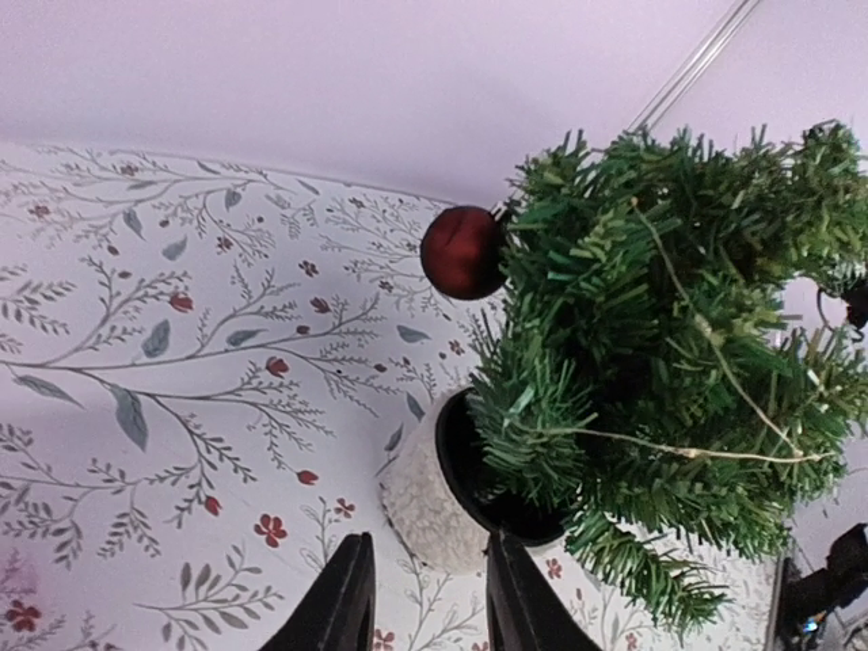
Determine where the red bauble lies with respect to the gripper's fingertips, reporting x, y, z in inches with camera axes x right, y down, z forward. [0.6, -3.4, 4.7]
